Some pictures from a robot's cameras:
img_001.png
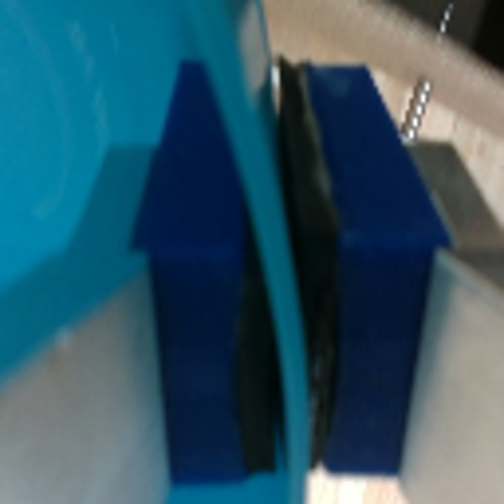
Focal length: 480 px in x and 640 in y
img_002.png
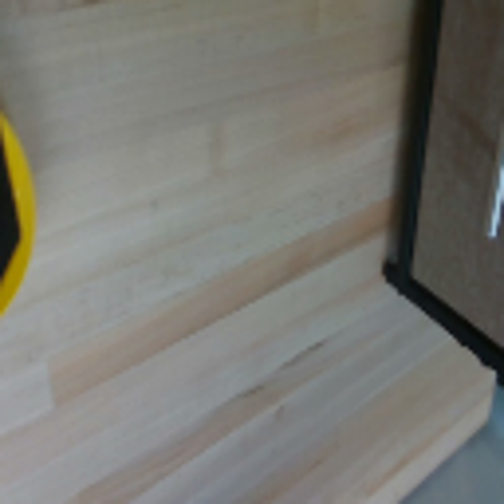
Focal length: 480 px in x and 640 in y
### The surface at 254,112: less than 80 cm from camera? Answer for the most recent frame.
Yes.

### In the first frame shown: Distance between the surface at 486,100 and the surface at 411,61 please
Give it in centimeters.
10.5

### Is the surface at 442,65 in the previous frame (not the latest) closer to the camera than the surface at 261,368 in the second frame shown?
No.

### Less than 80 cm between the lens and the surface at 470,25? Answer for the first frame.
Yes.

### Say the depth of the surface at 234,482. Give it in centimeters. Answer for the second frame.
54.6

